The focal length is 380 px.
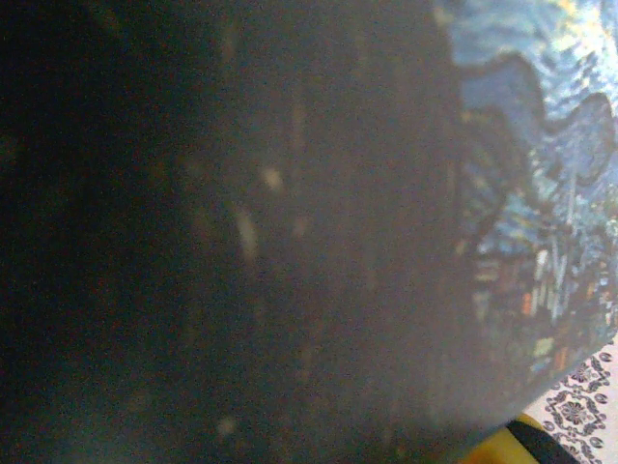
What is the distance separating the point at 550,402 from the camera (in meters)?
0.56

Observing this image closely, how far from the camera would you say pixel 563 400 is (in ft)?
1.82

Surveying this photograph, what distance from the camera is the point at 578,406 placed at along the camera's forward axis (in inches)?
21.36

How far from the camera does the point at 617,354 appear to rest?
546 millimetres
